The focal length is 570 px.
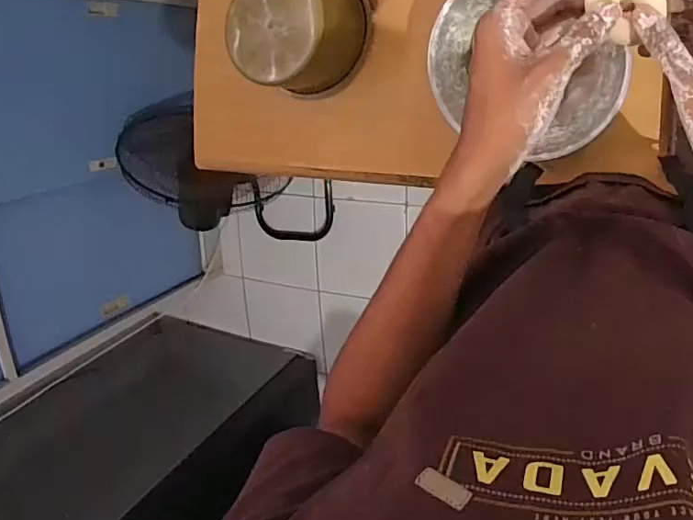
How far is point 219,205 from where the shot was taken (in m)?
1.470

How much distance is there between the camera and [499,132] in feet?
1.045

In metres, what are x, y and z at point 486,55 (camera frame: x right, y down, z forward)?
(0.081, -0.123, 0.317)

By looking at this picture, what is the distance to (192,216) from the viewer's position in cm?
152.0

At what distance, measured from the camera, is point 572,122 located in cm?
64.3

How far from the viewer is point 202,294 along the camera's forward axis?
1.868m

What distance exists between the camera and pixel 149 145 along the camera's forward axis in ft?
4.656

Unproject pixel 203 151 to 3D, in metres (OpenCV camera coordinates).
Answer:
(-0.254, -0.175, 0.949)

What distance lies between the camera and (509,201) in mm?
550

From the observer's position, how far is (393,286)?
0.390 meters

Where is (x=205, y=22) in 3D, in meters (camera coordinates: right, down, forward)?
(-0.255, -0.370, 0.862)

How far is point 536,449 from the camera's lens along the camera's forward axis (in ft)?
0.832
